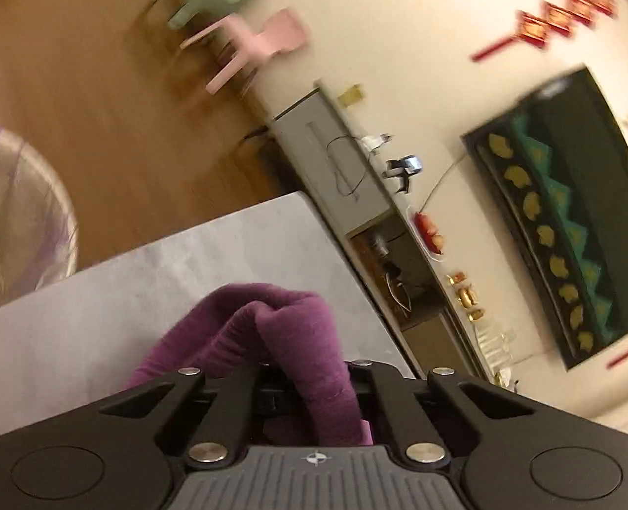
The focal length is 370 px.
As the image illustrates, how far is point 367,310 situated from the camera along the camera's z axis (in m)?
0.489

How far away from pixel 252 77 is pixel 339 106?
579mm

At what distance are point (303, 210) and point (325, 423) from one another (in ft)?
1.306

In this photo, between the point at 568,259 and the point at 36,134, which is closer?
the point at 36,134

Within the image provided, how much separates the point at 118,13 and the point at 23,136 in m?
0.956

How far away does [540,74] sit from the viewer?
56.13 inches

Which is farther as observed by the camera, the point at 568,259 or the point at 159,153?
the point at 568,259

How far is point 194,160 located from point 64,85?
537 millimetres

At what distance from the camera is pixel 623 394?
5.241ft

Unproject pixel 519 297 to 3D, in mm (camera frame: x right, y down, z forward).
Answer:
(1073, 219, 1706)

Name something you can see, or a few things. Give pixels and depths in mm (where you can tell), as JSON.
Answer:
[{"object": "wall-mounted screen", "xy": [582, 213], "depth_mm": 1431}, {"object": "mesh bin", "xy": [0, 223]}, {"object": "table", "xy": [172, 273], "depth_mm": 231}, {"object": "low cabinet", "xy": [340, 159], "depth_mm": 1476}]

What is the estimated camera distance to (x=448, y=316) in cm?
152.6

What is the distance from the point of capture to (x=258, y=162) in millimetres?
1627

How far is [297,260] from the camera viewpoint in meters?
0.386

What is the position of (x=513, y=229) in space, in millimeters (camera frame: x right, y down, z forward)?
(950, -127, 1574)

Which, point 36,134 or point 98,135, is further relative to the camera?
point 98,135

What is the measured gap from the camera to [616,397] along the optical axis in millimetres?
1617

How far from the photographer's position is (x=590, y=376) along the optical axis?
1.656 metres
